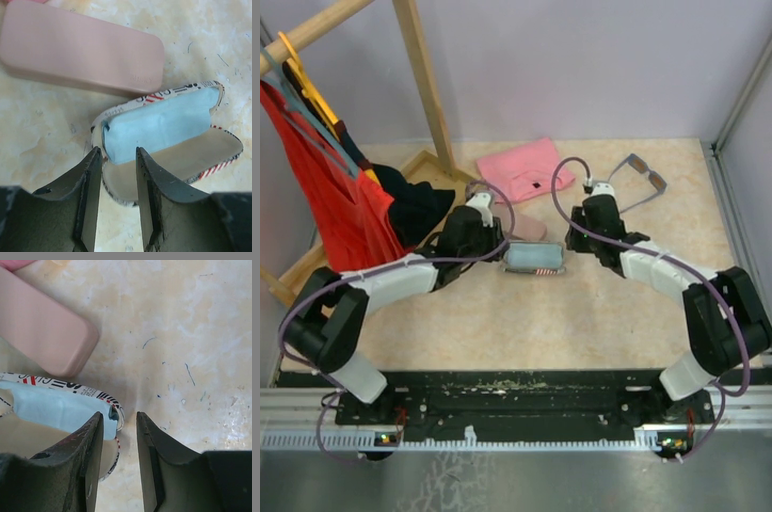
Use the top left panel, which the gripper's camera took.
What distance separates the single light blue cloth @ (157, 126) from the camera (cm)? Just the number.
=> 23.0
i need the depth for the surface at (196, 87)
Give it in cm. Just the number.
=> 21.1
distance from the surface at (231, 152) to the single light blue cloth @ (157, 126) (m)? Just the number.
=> 0.083
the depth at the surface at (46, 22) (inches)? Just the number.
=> 7.4
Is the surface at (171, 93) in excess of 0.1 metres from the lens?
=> Yes.
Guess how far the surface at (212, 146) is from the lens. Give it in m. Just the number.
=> 0.237
